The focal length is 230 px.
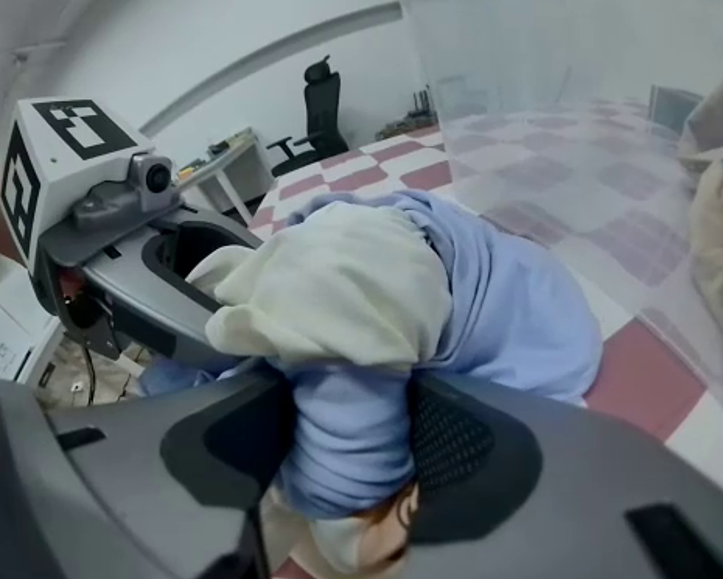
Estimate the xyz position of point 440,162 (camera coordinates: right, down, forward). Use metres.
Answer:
(0.109, -0.168, 0.279)

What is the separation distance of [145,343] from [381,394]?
0.332 ft

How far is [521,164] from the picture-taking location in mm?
121

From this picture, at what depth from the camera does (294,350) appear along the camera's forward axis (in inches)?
2.90

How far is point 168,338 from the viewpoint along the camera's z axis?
0.263ft

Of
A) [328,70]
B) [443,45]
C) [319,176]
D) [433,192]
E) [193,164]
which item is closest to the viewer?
[443,45]

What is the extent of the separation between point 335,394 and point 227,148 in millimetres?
2610

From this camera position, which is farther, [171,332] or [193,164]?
[193,164]

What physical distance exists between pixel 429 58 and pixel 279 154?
2525 mm

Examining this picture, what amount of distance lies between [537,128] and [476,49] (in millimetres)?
59

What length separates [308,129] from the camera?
65.73 inches

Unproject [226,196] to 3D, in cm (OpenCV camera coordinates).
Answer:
(-160.1, -105.3, 238.0)

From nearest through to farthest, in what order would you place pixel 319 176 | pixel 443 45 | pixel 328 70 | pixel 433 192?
pixel 443 45 < pixel 433 192 < pixel 319 176 < pixel 328 70

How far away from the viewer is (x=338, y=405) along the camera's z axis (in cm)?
7.9

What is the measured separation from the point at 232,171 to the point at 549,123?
2851mm

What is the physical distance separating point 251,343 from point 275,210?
301 mm

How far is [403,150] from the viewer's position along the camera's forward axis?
346mm

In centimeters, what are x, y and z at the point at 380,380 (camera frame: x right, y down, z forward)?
(0.7, 3.2, 8.1)

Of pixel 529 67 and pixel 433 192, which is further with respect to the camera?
pixel 433 192

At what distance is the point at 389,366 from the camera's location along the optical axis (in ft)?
0.264

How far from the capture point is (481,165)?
15.8 cm

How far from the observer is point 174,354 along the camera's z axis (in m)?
0.084

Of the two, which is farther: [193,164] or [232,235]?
[193,164]
